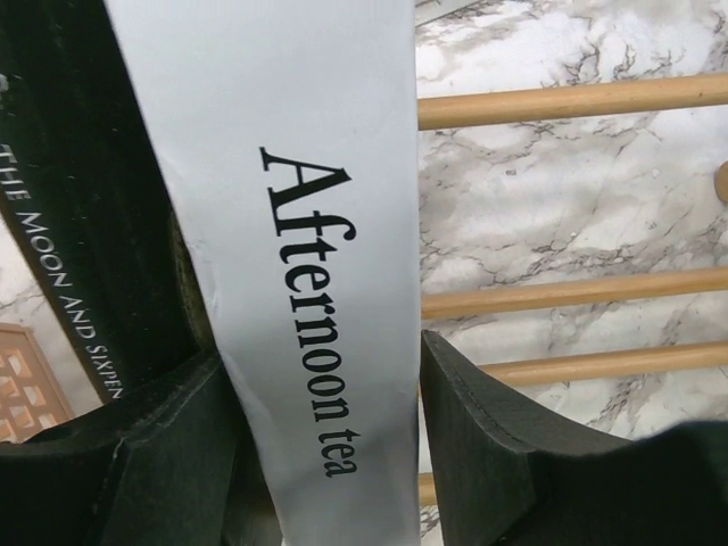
### what's the side-to-side gap from the fingers to the white book at 275,80
Use a full sentence.
The lateral shift required before the jaws line up with the white book at 275,80 is 0.2 inches to the left.

### How much left-right adjustment before the fingers are lined up with the black book at 21,63? Use a full sentence.
In the left-right direction, the black book at 21,63 is displaced from the claw by 1.7 inches to the left.

